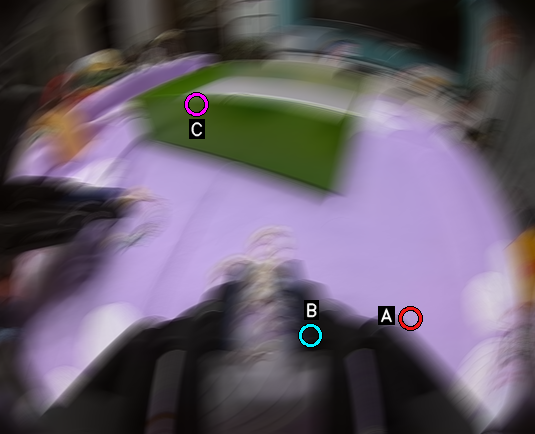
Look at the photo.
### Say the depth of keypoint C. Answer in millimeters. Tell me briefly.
Maybe 162 mm.

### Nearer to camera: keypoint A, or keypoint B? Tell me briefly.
Keypoint B is closest.

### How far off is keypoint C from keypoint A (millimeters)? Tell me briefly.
Roughly 246 mm in a straight line.

